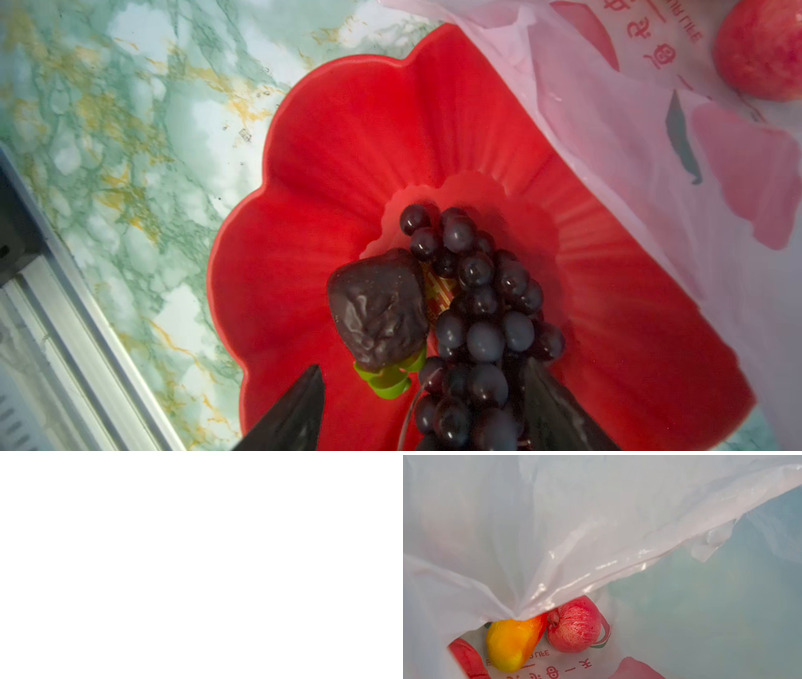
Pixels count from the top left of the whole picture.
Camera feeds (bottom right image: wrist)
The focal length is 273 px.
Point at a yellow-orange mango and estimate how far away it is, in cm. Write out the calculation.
Pixel: (511, 642)
Edges: (487, 649), (538, 642)
Size in pixels = sqrt((538 - 487)**2 + (649 - 642)**2) = 51 px
Physical size ~ 4.8 cm
Depth = focal length * physical size / size in pixels = 273 * 4.8 / 51 = 25.7 cm
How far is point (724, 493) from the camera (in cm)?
9.7
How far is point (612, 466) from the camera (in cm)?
10.8
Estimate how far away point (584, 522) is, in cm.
9.1
